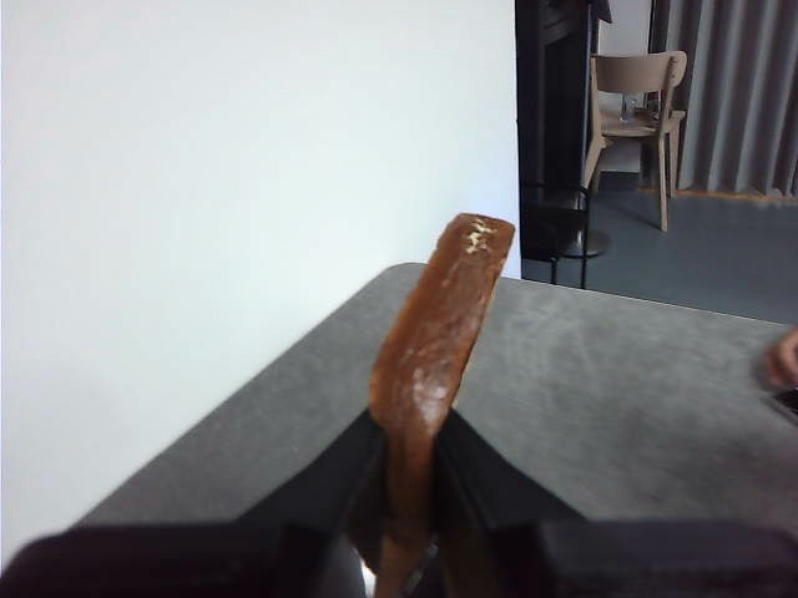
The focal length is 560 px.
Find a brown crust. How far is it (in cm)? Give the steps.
Location: (417, 374)
Edge pixels: (370, 389), (448, 410)
Size in pixels = √((448 - 370)² + (410 - 389)²) = 81 px
Real size ≈ 1.6 cm
Depth = focal length · real size / size in pixels = 560 · 1.6 / 81 = 11.1 cm
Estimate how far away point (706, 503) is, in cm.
54.8
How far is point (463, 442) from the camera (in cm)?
10.4
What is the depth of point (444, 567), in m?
0.109
